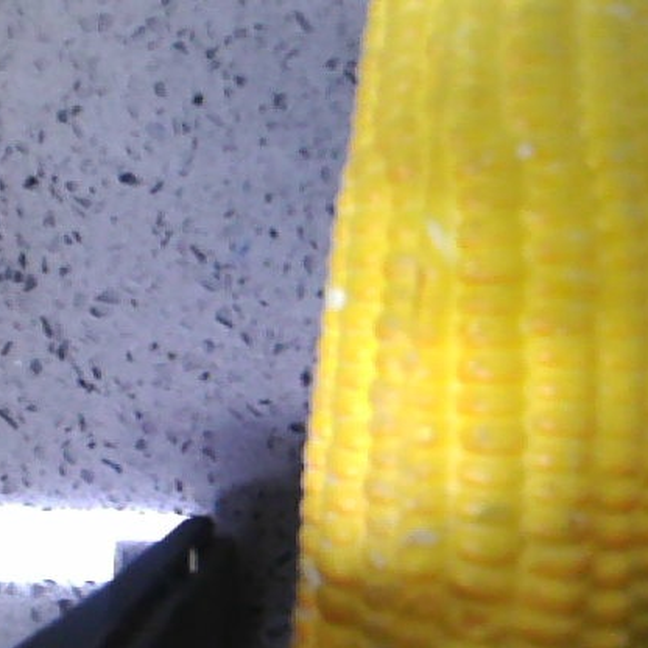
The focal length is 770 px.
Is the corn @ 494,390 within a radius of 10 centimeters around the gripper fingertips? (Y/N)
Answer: Y
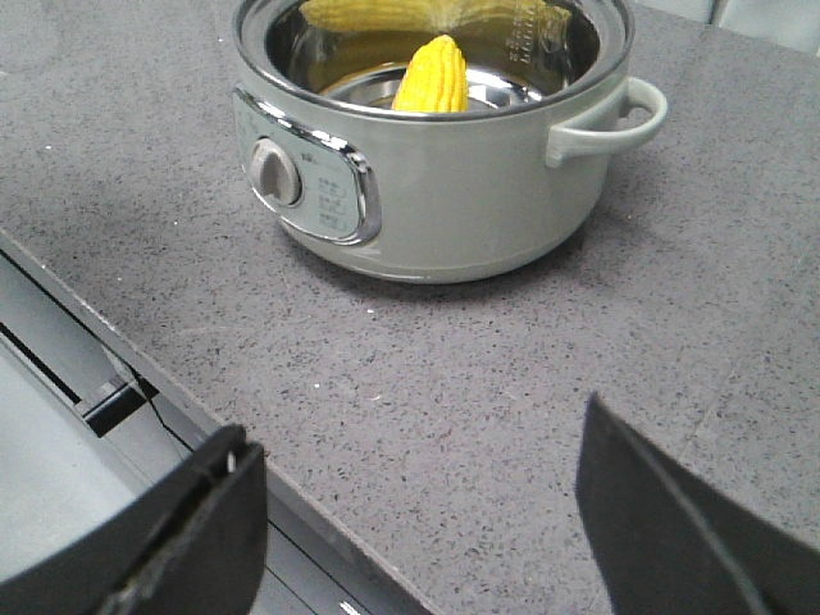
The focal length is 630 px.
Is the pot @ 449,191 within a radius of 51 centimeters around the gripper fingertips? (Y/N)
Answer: Y
